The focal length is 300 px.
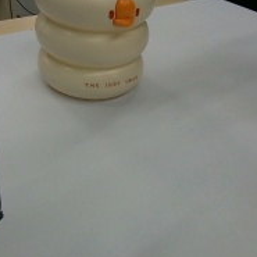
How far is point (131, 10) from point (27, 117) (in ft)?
0.398

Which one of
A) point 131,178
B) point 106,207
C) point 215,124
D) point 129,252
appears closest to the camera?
point 129,252

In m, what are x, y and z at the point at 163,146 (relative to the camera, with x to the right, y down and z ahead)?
(0.028, 0.015, 0.247)

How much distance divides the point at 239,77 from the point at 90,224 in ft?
0.861

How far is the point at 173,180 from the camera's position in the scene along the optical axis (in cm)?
22.0

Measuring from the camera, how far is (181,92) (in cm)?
31.6

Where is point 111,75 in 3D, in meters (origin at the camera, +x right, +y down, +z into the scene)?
(-0.015, -0.046, 0.264)

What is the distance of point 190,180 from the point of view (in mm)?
223

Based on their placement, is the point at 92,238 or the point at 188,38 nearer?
the point at 92,238

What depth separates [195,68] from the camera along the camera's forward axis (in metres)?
0.361

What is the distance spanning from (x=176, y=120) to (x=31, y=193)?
0.145 meters

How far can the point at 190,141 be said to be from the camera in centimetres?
25.7

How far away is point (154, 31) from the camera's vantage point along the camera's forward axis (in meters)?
0.439

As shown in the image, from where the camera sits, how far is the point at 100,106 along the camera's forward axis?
0.279m

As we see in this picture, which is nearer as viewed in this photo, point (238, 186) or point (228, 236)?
point (228, 236)

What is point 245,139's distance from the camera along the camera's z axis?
0.878ft

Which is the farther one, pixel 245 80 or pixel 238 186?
pixel 245 80

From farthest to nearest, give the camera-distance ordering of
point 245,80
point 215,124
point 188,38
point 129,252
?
point 188,38
point 245,80
point 215,124
point 129,252

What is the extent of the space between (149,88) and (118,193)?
0.143m

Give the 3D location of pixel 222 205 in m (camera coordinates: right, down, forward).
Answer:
(0.065, 0.053, 0.208)

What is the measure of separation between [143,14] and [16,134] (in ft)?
0.461

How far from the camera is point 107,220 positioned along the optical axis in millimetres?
187

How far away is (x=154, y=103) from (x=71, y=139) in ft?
0.312
